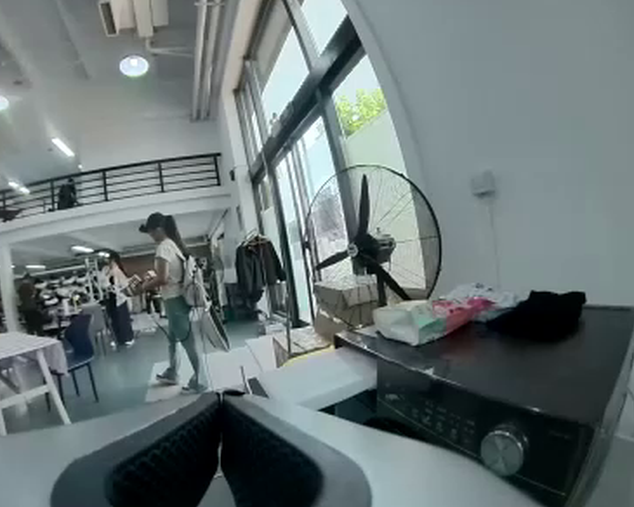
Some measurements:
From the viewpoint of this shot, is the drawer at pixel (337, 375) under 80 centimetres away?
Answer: yes
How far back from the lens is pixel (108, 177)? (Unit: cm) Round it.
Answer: 394 centimetres
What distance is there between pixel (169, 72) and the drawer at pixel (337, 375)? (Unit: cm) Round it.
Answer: 594 centimetres
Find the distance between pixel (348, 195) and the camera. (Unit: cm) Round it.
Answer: 236 centimetres
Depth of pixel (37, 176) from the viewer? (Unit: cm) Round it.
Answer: 314 centimetres
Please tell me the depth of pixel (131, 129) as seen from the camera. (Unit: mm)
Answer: 4107 millimetres
